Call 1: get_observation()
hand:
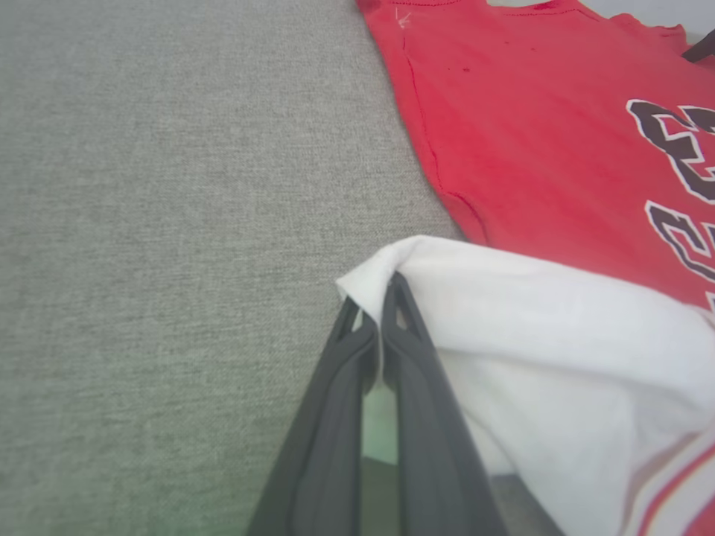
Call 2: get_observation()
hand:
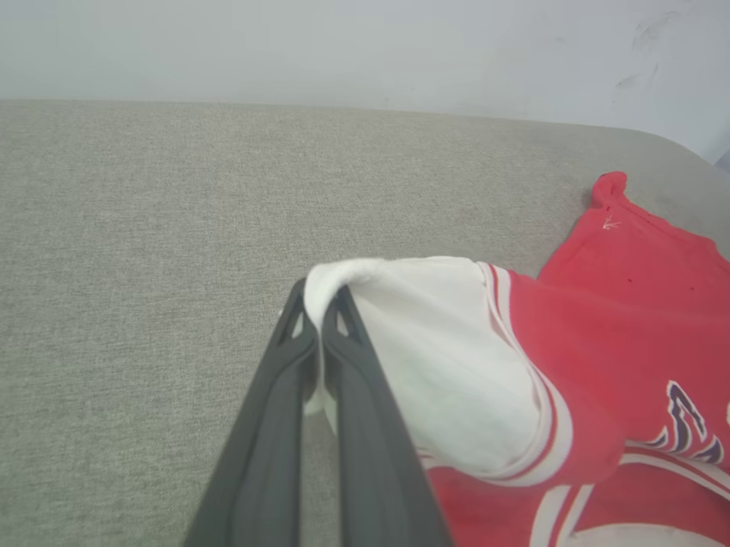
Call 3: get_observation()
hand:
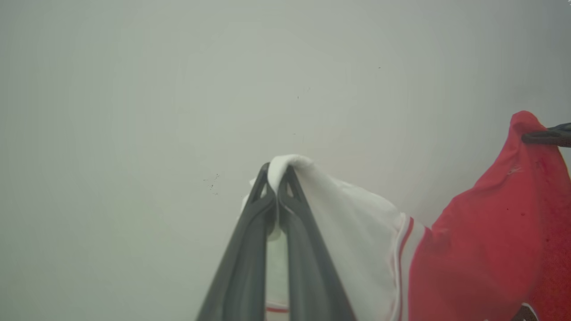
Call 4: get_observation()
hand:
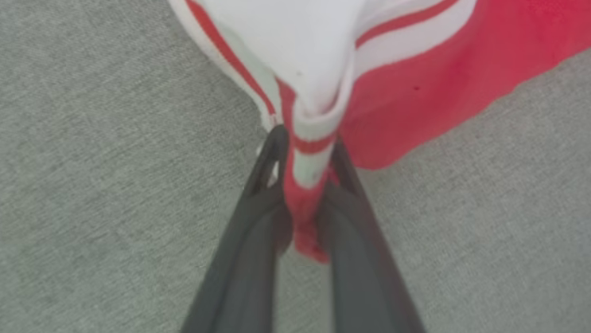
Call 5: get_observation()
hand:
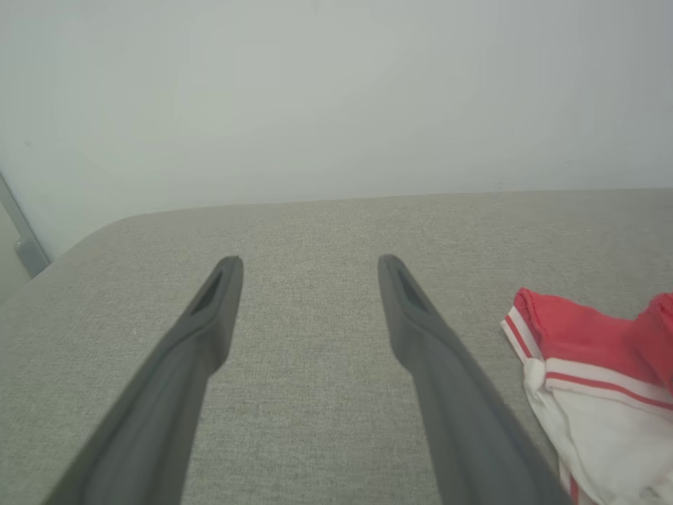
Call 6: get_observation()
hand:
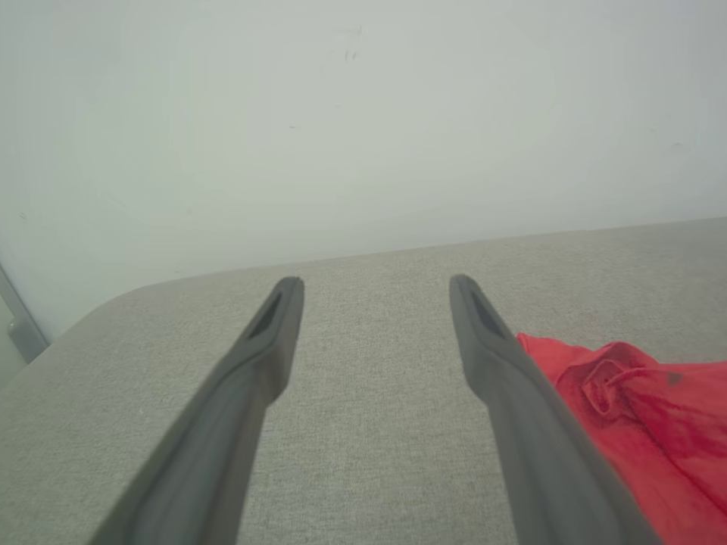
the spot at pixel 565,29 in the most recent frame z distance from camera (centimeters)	51.8
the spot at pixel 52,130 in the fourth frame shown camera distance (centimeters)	14.8
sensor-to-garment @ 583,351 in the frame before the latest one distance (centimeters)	20.9
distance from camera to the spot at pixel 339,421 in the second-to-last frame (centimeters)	20.7
